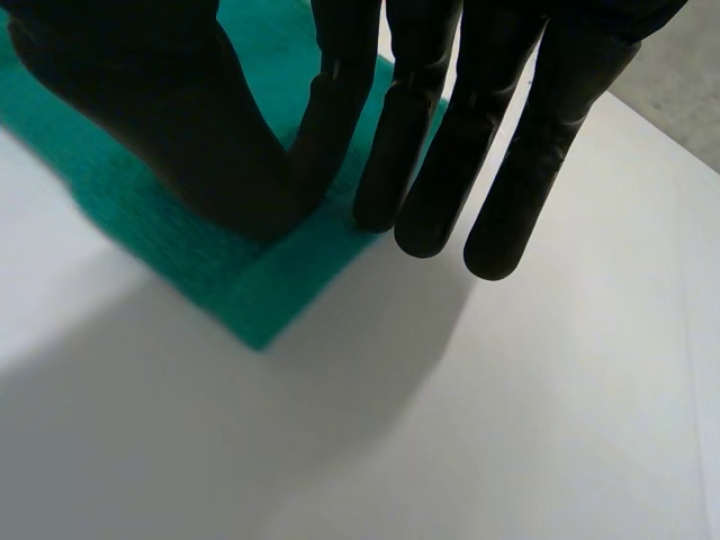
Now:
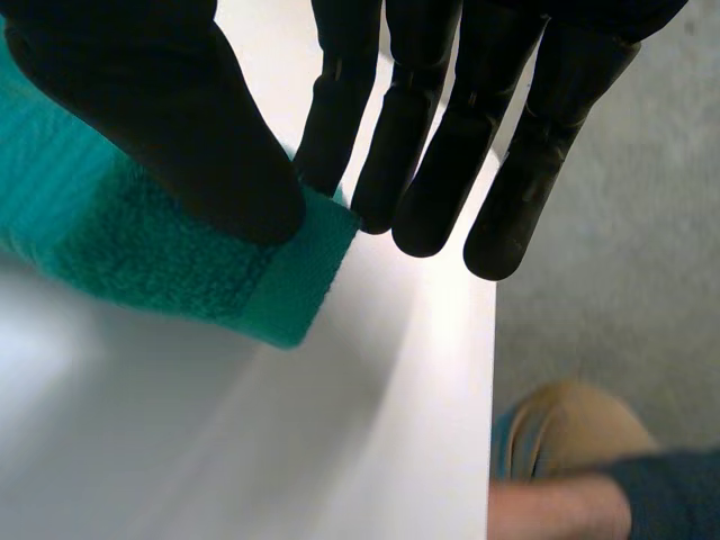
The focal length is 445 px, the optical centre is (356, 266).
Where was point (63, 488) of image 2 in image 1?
out of view
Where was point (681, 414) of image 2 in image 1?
out of view
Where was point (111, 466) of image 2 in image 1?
out of view
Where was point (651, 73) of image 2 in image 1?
out of view
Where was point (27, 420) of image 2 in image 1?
out of view
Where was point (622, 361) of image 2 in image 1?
out of view
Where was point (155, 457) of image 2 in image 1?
out of view
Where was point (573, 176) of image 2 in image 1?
out of view
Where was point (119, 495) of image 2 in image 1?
out of view
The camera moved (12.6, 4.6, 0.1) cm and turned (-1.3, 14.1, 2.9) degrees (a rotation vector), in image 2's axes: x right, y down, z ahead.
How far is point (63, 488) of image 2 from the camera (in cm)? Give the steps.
Same point in image 1: out of view, so can't triangulate
Depth ≈ 12.7 cm
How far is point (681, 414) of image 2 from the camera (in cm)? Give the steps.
Same point in image 1: out of view, so can't triangulate
Depth ≈ 79.4 cm
